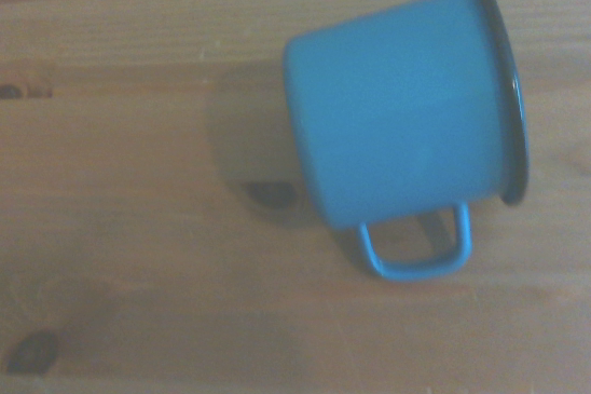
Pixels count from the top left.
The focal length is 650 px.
[INFO] the mug at pixel (403, 113) physical width: 8.0 centimeters.
[INFO] est. length of the mug at pixel (403, 113): 11.7 centimeters.
